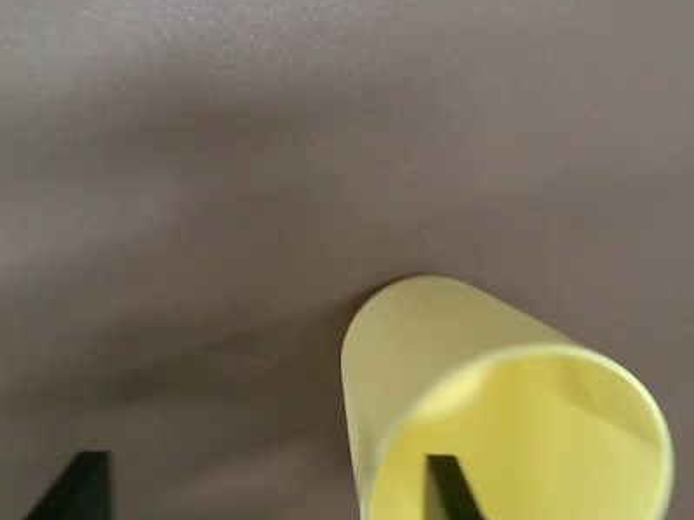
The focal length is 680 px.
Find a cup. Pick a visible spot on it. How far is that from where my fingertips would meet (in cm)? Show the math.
Where the fingertips would meet: at (269, 478), depth: about 16.4 cm
Cup: at (559, 437), depth: about 20.2 cm
Forward = object depth - fingertip depth = 20.2 - 16.4 = 3.8 cm
Right of the fingertips: about 8.5 cm
Down from the fingertips: about 0.2 cm
Straight-line distance = sqrt(forward^2 + right^2 + down^2) = sqrt(3.8^2 + 8.5^2 + 0.2^2) = 9.3 cm
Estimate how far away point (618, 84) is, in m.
0.224
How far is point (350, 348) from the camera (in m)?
0.218
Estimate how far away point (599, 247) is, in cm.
23.8
